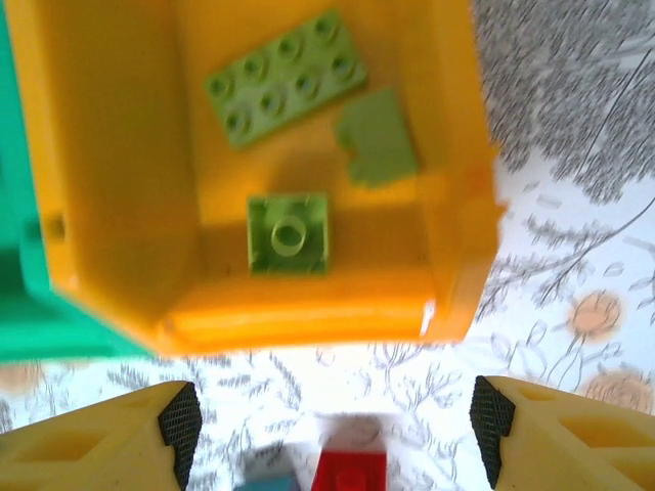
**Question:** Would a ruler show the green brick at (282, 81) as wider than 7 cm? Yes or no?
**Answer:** No.

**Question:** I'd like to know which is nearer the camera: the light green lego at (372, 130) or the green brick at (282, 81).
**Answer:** The light green lego.

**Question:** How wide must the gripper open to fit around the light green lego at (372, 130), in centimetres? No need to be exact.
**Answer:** Approx. 2 cm.

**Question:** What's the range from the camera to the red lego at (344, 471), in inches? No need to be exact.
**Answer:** Approx. 7 in.

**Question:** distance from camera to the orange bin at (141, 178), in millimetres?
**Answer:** Approx. 141 mm.

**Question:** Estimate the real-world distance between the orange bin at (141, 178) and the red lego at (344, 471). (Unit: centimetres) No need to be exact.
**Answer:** Approx. 15 cm.

